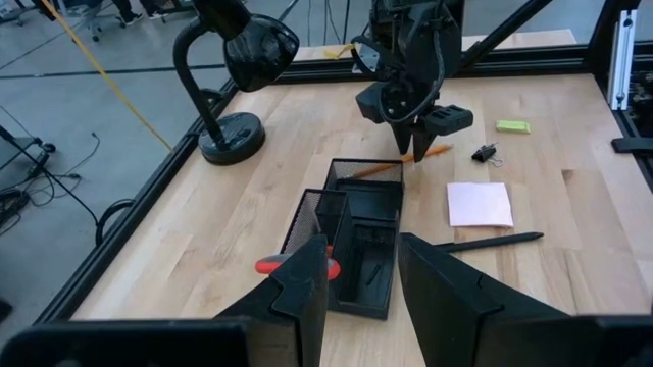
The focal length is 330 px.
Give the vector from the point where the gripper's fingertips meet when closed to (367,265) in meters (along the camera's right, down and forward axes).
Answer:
(0.038, 0.079, 0.303)

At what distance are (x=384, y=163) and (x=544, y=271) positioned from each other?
230 millimetres

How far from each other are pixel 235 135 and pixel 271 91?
19.0 cm

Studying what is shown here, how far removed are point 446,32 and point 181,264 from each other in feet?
1.514

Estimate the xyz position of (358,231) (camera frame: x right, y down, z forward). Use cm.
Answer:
(3.8, 5.7, 42.3)

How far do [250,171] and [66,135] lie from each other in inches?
112.69

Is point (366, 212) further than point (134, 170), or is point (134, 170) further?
point (134, 170)

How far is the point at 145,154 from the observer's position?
2.224 meters

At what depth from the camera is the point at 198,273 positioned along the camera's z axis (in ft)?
1.484

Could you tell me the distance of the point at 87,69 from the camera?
349.5 centimetres

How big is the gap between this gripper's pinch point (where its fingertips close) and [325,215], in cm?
29.5

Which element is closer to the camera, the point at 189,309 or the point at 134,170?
the point at 189,309

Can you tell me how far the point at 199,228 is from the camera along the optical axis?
0.509m

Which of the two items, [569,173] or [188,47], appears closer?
[569,173]

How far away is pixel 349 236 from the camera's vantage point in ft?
1.310

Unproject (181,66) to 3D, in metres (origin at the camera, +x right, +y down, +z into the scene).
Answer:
(-0.238, -0.194, 0.529)

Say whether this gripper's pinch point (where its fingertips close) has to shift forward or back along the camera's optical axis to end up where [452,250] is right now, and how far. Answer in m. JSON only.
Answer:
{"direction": "forward", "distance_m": 0.293}

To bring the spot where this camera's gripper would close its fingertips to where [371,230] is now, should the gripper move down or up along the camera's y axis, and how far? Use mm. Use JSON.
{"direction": "down", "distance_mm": 37}

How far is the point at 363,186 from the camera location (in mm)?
502

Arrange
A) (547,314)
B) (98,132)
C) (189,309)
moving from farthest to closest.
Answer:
1. (98,132)
2. (189,309)
3. (547,314)

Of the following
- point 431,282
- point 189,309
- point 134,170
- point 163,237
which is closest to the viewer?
point 431,282

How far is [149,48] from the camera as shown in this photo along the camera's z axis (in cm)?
358.3

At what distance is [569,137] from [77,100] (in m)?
3.772

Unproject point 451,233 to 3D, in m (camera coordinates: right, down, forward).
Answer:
(0.156, 0.060, 0.422)

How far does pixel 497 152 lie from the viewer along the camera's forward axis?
50.2 centimetres

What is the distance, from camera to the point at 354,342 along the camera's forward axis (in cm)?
35.4

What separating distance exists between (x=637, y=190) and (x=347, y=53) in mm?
608
